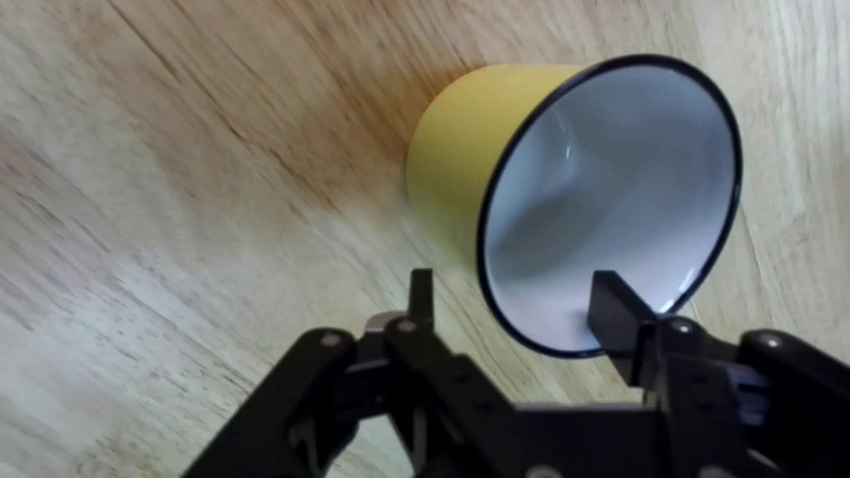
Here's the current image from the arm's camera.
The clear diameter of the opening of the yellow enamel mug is 93 mm.
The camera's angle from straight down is 30°.
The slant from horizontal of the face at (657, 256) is 69°.
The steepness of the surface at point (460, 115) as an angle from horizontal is 90°.
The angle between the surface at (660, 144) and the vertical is 15°.
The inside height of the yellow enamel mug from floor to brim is 72 mm.
